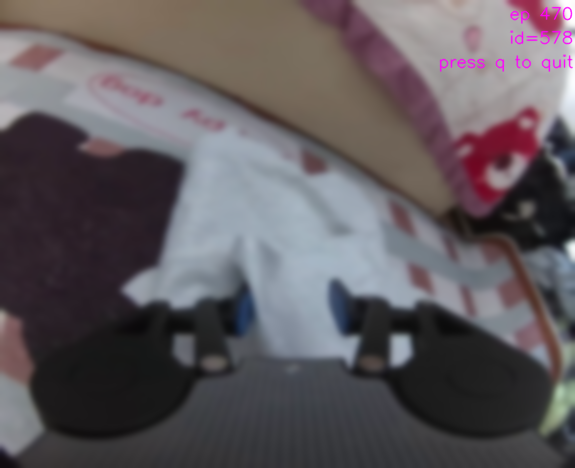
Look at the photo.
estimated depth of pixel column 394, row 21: 19.5 cm
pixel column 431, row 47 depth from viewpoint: 20.7 cm
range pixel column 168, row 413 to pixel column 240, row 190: 18.3 cm
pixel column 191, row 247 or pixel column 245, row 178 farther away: pixel column 245, row 178
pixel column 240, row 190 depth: 21.2 cm
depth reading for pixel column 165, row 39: 22.0 cm
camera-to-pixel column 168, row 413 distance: 4.4 cm
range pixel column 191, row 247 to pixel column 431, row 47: 30.2 cm
